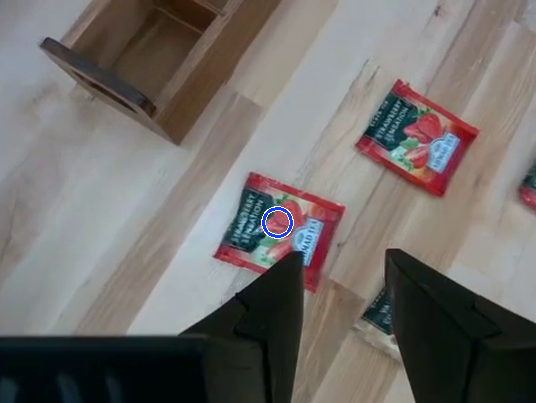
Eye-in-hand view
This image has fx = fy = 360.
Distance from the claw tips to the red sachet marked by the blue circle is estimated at 150 millimetres.
